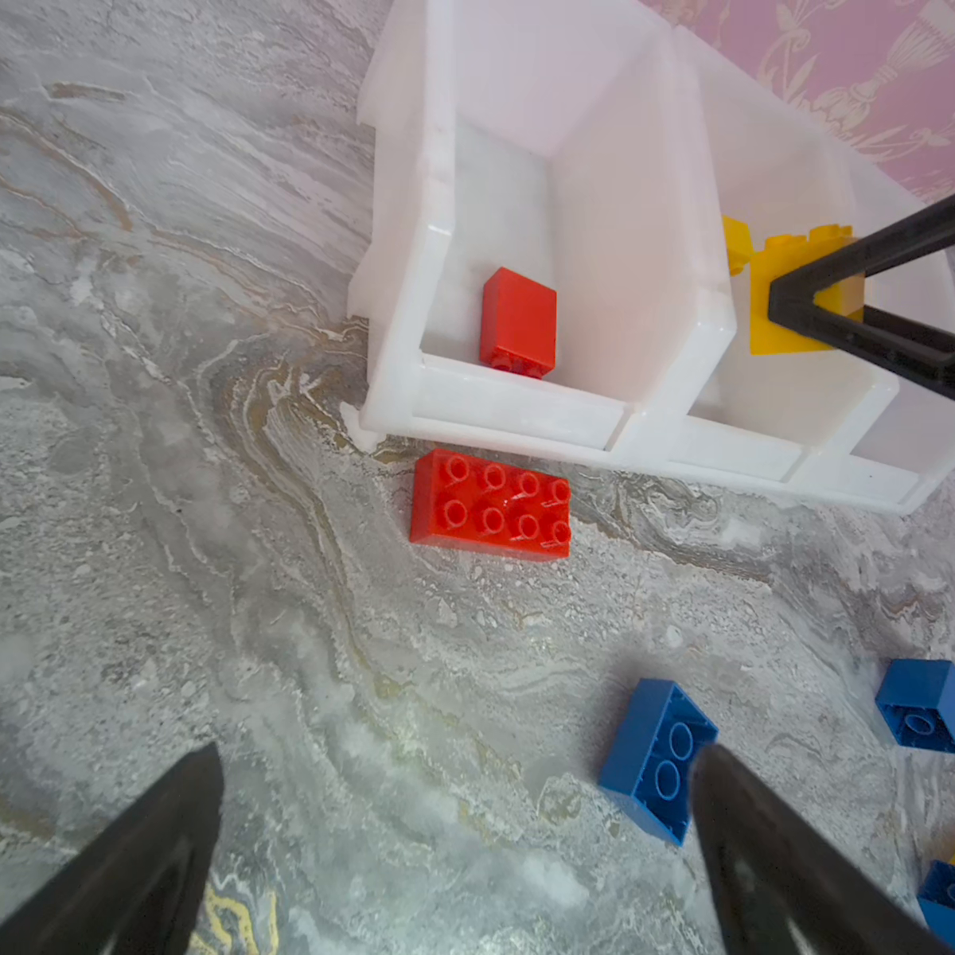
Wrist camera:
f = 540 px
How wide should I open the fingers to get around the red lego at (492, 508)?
3.3 centimeters
